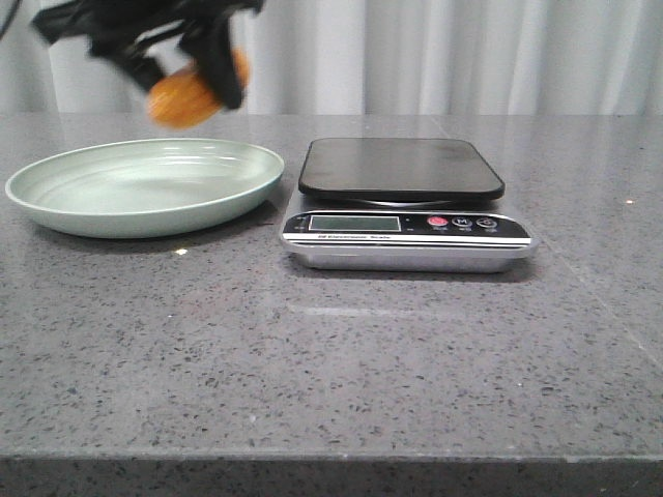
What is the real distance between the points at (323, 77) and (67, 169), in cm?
43.4
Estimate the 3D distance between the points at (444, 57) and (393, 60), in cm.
9.9
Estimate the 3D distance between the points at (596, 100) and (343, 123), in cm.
38.9
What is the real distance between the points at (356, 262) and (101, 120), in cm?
65.5
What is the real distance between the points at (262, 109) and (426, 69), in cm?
24.7
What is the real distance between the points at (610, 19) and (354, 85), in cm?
38.7
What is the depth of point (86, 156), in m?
0.446
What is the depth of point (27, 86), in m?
0.803
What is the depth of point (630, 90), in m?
0.748
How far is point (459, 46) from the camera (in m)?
0.777
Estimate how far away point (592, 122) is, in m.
0.781
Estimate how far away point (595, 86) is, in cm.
78.3
